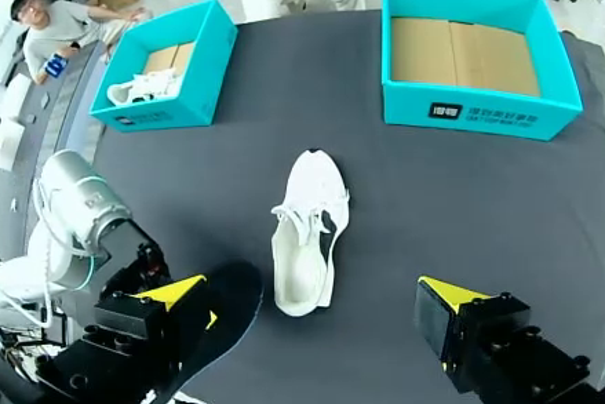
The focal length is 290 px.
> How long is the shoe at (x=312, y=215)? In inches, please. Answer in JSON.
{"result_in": 10.9}
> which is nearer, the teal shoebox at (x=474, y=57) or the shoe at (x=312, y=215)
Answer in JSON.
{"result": "shoe"}
